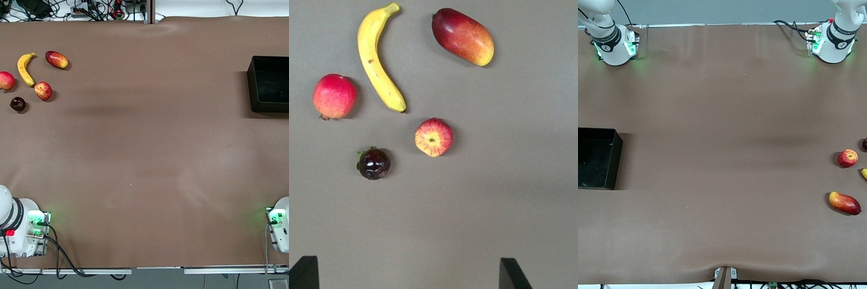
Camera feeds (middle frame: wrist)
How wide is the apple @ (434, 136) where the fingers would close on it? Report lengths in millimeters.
64 millimeters

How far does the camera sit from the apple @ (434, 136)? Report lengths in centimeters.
53.6 centimeters

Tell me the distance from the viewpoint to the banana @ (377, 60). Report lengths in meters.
0.548 meters

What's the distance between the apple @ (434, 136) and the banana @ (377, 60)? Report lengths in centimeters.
17.1 centimeters

